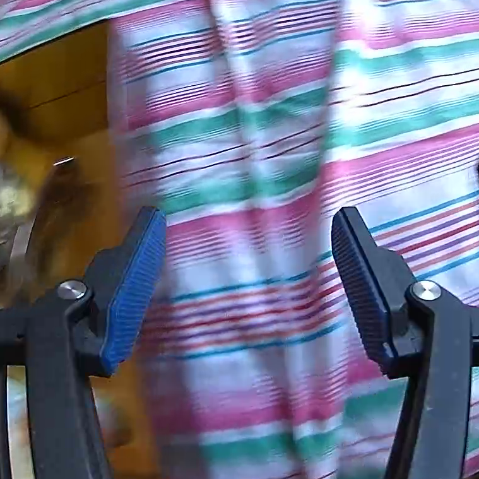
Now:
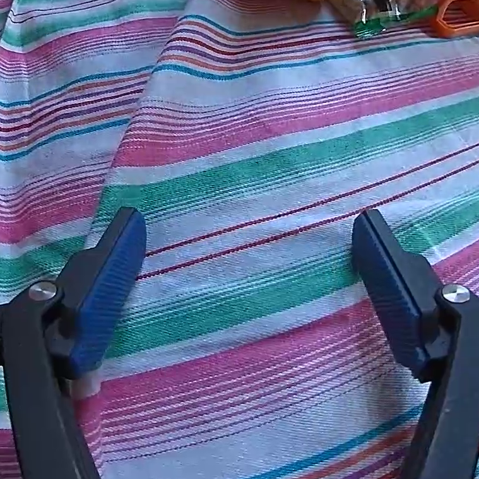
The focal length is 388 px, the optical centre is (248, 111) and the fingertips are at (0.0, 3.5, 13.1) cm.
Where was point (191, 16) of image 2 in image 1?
out of view
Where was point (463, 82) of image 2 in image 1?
out of view
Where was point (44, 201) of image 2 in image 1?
[279, 76]
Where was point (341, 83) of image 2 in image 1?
[446, 14]
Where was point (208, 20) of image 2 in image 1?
out of view
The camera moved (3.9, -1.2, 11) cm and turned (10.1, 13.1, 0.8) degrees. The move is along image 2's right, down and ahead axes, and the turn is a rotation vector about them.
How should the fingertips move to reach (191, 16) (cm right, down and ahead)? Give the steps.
Same point in image 1: out of view, so can't triangulate
Depth ≈ 17.3 cm
Right of the camera = (x - centre x) · depth / focal length = (191 - 248) · 17.3 / 388 = -2.5 cm
Down from the camera = (y - centre y) · depth / focal length = (16 - 111) · 17.3 / 388 = -4.2 cm
From the fingertips = (right, down, depth) - fingertips = (-2.5, -4.2, 17.3) - (0.0, 3.5, 13.1) = (-2.5, -7.7, 4.2) cm
Between the fingers? no
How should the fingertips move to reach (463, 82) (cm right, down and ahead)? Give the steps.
Same point in image 1: out of view, so can't triangulate
Depth ≈ 17.7 cm
Right of the camera ≈ 11.0 cm
Down from the camera ≈ -1.5 cm
From the fingertips = (right, down, depth) - fingertips = (11.0, -1.5, 17.7) - (0.0, 3.5, 13.1) = (11.0, -5.0, 4.6) cm
Between the fingers? no
